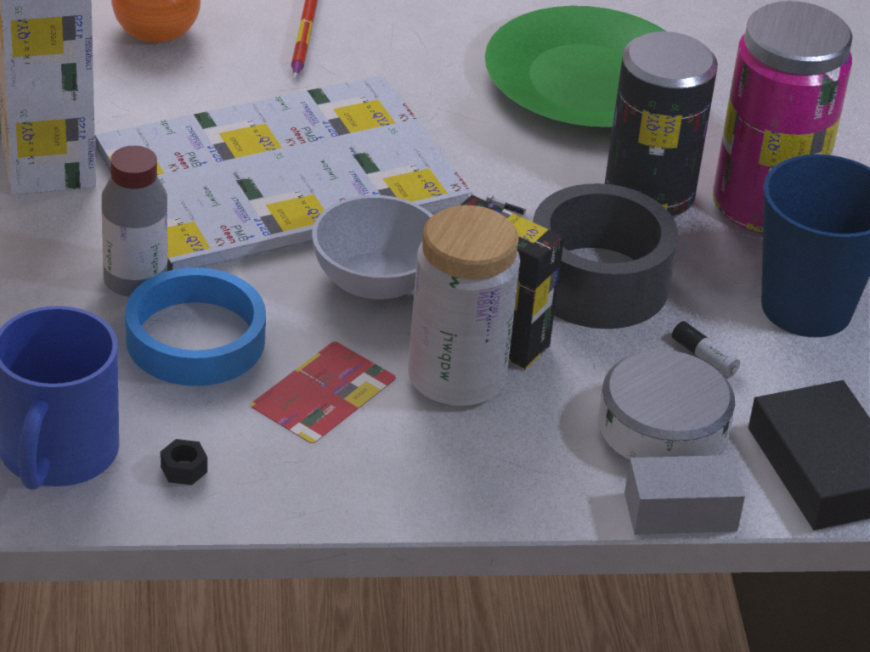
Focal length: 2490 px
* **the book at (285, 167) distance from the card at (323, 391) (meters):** 0.23
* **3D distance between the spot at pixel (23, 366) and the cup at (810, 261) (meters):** 0.51
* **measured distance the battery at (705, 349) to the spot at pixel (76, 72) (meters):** 0.46
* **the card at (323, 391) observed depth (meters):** 1.61
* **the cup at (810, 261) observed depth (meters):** 1.63
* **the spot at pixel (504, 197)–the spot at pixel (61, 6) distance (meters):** 0.35
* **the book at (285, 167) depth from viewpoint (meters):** 1.77
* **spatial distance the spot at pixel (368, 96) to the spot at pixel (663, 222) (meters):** 0.27
